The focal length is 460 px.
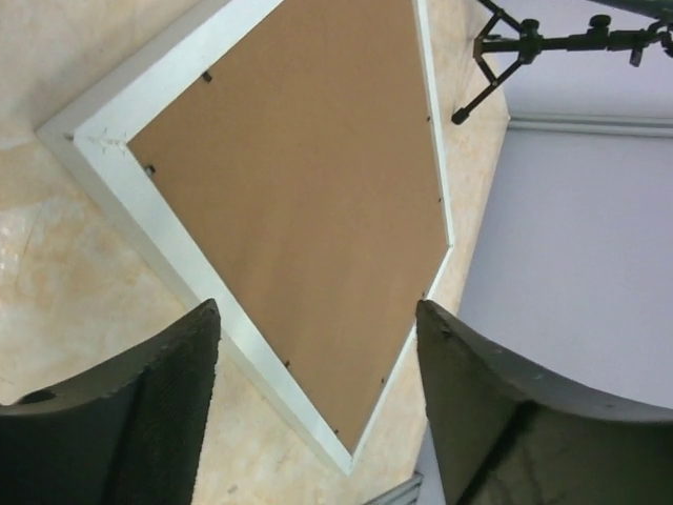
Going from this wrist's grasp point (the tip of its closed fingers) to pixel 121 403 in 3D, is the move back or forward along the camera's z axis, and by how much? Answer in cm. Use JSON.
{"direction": "back", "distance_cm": 7.9}

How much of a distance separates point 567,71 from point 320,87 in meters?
0.619

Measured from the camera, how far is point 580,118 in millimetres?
878

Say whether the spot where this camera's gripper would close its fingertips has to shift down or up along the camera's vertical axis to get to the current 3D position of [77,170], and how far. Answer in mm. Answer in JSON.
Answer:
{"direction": "up", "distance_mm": 54}

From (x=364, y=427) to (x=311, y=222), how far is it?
27.3 cm

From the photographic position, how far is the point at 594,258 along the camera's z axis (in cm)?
82.2

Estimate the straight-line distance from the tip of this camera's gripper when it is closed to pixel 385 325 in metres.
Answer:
0.357

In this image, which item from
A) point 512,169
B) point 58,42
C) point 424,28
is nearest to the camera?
point 58,42

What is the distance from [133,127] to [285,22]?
128 millimetres

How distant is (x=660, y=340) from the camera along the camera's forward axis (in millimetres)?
750

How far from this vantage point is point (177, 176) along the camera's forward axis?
221mm

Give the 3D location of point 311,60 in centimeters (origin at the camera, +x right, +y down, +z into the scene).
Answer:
(-1.7, -12.8, 30.2)

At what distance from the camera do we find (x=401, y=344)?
0.552 metres

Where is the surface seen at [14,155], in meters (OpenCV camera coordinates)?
(-0.128, -0.039, 0.174)

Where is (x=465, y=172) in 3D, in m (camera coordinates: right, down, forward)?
(0.198, -0.124, 0.710)

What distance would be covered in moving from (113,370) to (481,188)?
0.802 meters

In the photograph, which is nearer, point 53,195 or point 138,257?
point 53,195

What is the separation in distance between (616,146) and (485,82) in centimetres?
33.6

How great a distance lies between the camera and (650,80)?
0.735 m

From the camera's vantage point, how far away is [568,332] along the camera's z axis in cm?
80.9

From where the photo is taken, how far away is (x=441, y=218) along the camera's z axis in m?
0.591

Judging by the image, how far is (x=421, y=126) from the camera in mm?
480

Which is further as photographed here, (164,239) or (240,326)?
(240,326)

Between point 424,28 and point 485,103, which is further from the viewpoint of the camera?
point 485,103

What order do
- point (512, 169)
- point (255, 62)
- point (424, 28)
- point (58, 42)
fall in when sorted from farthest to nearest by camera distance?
1. point (512, 169)
2. point (424, 28)
3. point (255, 62)
4. point (58, 42)

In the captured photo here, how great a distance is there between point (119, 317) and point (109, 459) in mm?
182

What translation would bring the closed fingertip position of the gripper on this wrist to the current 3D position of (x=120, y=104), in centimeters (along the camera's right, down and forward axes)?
(-8.4, -8.1, 3.5)
